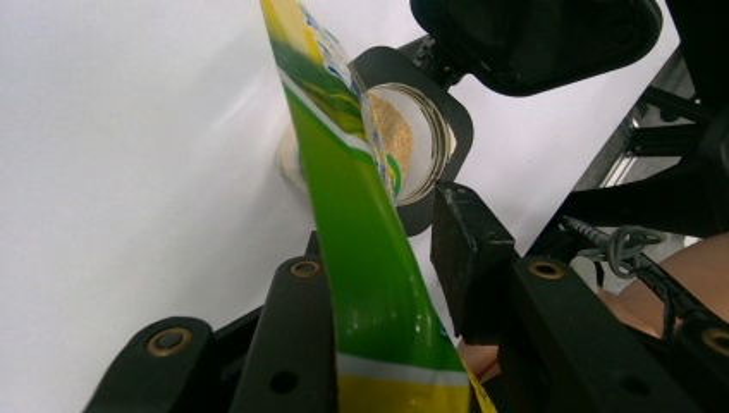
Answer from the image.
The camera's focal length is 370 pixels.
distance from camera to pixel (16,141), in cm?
18.4 centimeters.
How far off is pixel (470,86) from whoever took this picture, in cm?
28.4 centimeters.
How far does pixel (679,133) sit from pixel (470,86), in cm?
134.5 centimeters.
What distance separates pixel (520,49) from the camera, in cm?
15.3 centimeters.
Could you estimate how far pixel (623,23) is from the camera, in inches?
4.8 inches.
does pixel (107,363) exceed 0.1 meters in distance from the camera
Yep.
